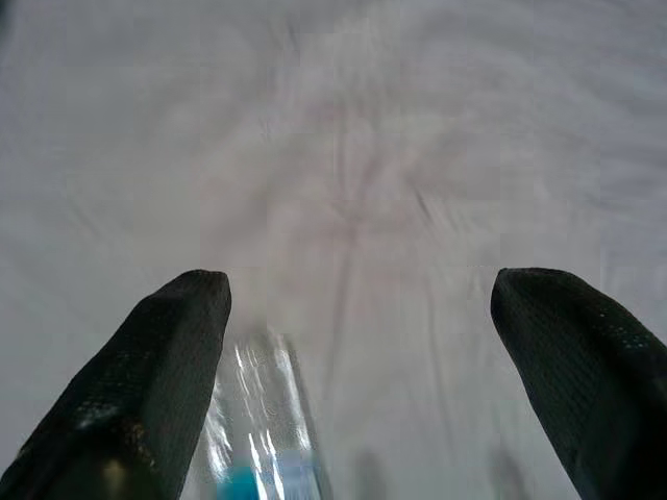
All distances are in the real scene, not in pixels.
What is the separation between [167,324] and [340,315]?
235 millimetres

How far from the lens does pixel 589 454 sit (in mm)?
68

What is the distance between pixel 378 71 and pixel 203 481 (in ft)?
1.402

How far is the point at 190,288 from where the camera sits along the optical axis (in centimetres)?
8.6

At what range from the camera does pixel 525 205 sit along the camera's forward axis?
0.377 metres

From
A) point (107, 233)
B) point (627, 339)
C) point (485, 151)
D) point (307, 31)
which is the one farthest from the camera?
point (307, 31)

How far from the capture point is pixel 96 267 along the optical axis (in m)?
0.315

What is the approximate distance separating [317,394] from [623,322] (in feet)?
0.736

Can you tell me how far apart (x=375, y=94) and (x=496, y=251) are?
8.58 inches

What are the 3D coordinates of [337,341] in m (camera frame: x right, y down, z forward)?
(0.000, 0.062, 0.290)

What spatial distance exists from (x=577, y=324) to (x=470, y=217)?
0.304 m

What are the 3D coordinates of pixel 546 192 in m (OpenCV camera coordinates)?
(0.193, -0.054, 0.390)

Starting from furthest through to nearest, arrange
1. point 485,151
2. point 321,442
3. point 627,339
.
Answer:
point 485,151 > point 321,442 > point 627,339

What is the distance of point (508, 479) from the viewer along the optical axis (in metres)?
0.248

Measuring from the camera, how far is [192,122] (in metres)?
0.409

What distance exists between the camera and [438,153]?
1.334ft

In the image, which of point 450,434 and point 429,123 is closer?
point 450,434

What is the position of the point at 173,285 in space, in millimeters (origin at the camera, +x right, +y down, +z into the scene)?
(-35, 8, 89)

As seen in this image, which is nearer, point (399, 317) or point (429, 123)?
point (399, 317)

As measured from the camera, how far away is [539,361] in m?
0.082

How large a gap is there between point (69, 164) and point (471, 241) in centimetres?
35.7

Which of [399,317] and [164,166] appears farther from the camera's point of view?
[164,166]

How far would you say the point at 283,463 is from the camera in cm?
24.5
